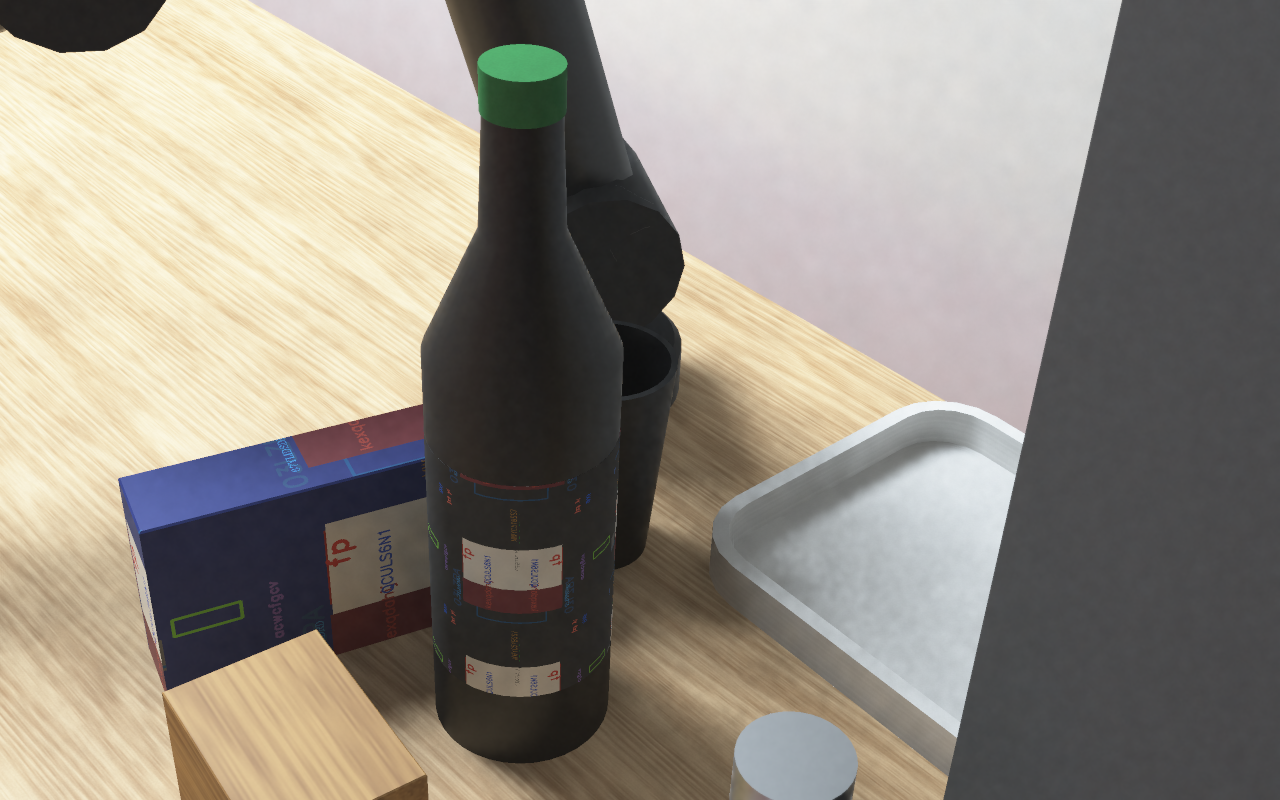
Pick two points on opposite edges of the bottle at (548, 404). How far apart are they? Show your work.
Actual span ≈ 7.3 cm
Edges: (423, 404), (620, 404)
Apparent span = 620 - 423 = 197 px
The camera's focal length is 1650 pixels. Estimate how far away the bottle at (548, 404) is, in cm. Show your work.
Distance = focal length * actual span / apparent span = 1650 * 7.3 / 197 = 61.1 cm
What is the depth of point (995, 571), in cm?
42.9
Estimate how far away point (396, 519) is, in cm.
71.4
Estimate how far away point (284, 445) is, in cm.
70.7
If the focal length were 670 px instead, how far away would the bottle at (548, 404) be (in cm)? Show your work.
Distance = focal length * actual span / apparent span = 670 * 7.3 / 197 = 24.8 cm
